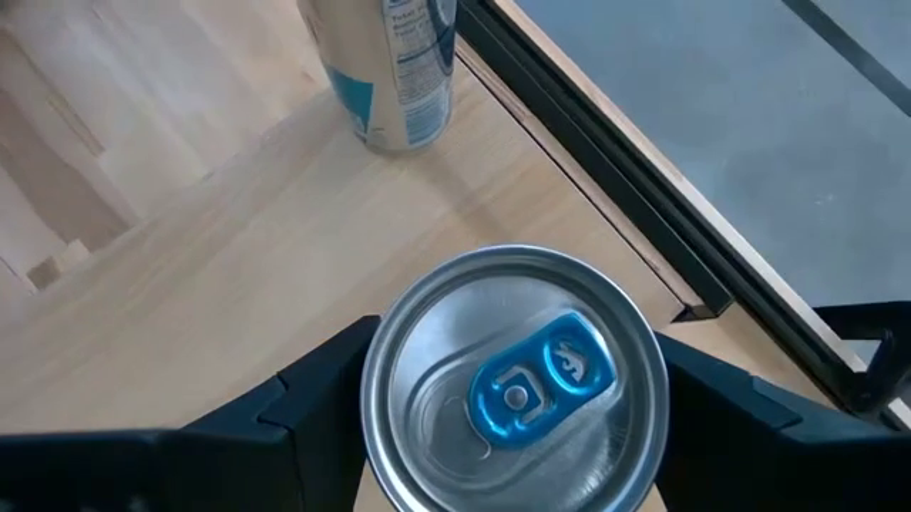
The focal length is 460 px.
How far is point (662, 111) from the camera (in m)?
1.34
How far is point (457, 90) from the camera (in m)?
0.24
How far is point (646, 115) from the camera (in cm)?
133.5
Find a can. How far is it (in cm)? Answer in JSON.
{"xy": [514, 383], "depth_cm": 7.8}
